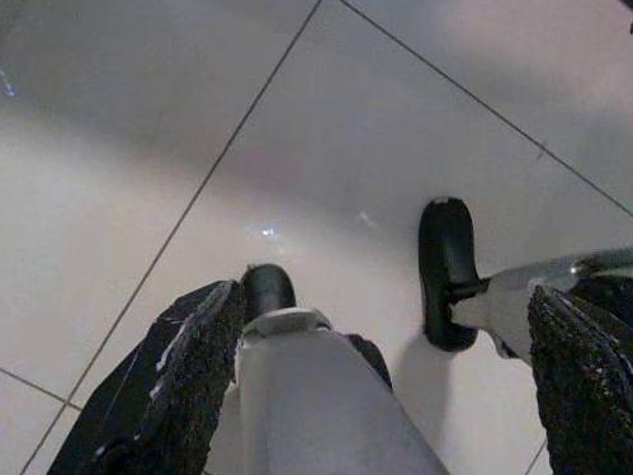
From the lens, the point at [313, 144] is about 25.6 inches away.
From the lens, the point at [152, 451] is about 2.8 inches away.
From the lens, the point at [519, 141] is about 27.8 inches away.
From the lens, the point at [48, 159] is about 23.3 inches away.
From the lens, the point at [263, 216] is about 25.0 inches away.
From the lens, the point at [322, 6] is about 25.3 inches away.
